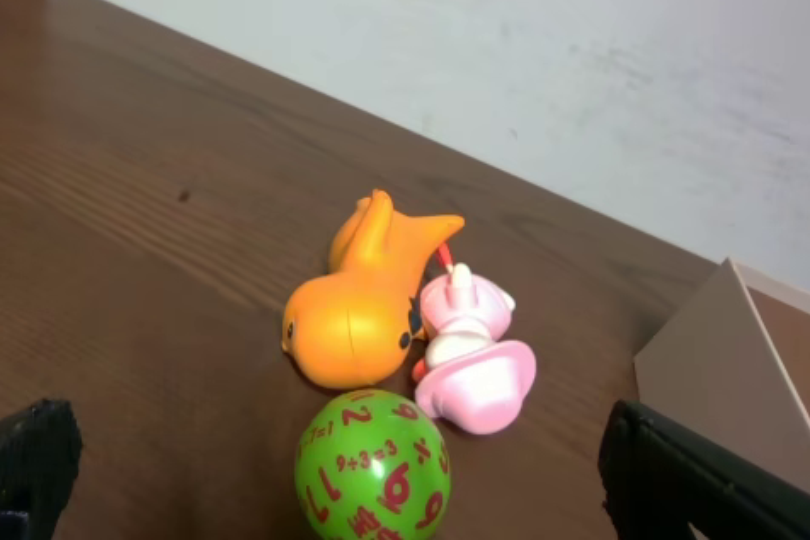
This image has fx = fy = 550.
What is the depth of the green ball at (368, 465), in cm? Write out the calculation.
Physical size ≈ 6.2 cm
Endpoints: (296, 465), (448, 465)
Apparent size = 448 - 296 = 152 px
Depth = focal length · physical size / apparent size = 550 · 6.2 / 152 = 22.4 cm
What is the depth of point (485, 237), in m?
0.486
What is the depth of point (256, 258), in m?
0.377
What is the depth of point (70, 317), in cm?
29.6
